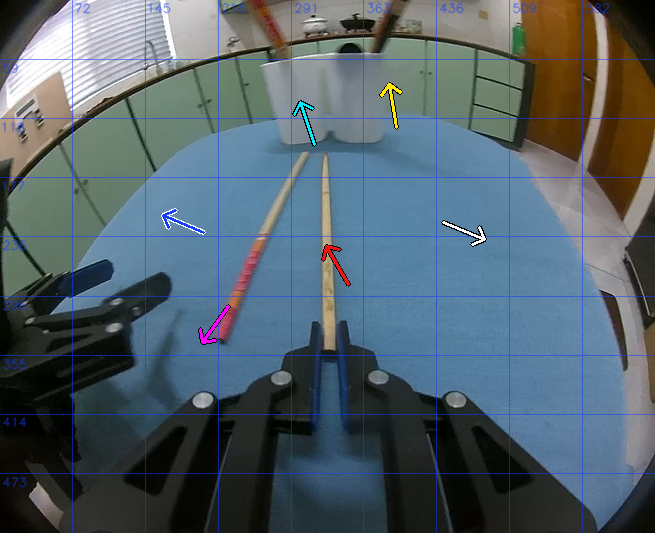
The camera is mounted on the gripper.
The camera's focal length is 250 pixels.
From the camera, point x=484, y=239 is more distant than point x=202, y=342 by 3.2 centimeters.
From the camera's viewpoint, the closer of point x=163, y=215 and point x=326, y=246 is point x=326, y=246.
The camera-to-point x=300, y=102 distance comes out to 26.4 centimeters.
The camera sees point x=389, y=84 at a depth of 148.6 centimeters.
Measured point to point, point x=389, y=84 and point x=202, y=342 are 204.4 centimeters apart.
